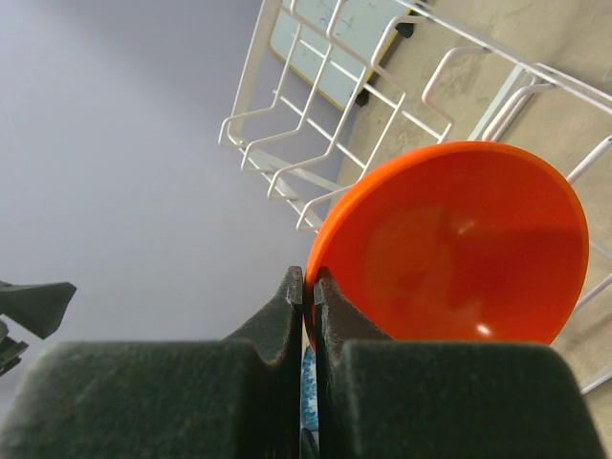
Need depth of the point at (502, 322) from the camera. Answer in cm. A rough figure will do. 17
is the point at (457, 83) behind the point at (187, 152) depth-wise No
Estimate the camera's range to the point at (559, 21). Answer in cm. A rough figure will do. 28
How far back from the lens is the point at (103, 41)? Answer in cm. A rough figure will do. 67
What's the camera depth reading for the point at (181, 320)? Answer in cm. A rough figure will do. 73
